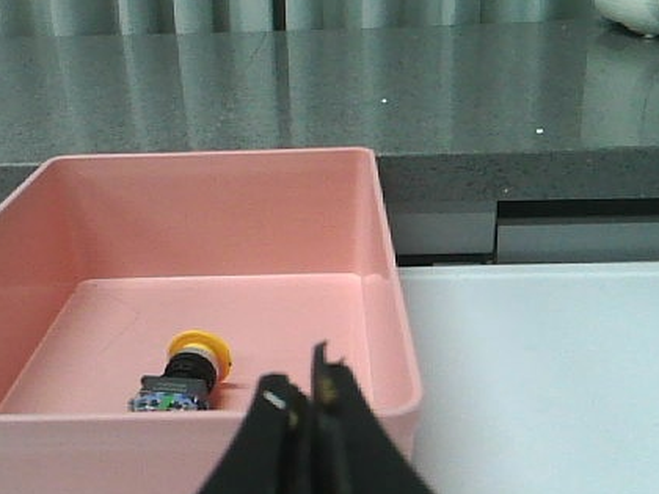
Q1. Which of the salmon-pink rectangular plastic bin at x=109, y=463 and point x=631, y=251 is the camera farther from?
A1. Point x=631, y=251

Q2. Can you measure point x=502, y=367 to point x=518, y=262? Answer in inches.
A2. 6.1 in

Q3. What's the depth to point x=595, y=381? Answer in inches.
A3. 18.6 in

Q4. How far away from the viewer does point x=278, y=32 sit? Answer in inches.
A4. 43.4 in

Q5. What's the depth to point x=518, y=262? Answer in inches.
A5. 24.4 in

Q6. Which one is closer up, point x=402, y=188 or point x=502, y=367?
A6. Point x=502, y=367

